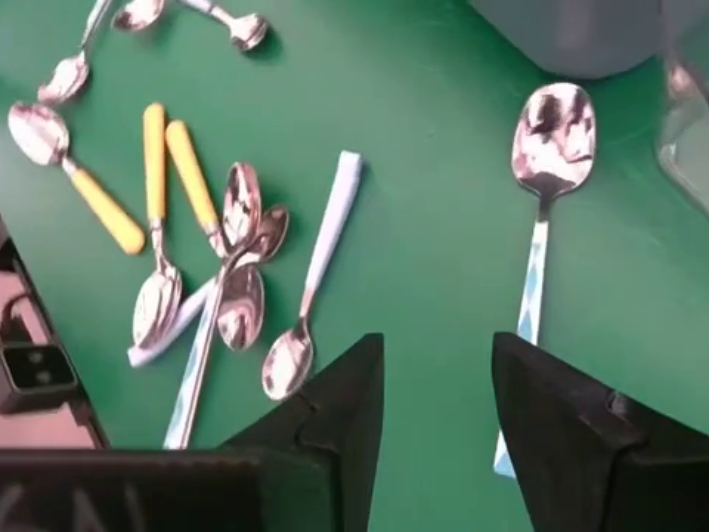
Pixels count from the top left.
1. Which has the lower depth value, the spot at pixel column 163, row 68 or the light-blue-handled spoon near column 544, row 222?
That's the light-blue-handled spoon near column 544, row 222.
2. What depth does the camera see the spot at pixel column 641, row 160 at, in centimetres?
Somewhere near 23.2 cm.
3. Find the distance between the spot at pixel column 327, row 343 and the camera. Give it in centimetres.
29.5 cm, roughly.
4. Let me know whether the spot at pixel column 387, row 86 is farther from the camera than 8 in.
yes
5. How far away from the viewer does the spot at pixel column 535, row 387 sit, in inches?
I'd estimate 3.1 in.
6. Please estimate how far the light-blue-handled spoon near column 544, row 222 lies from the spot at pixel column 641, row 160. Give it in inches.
Estimated: 2.2 in.
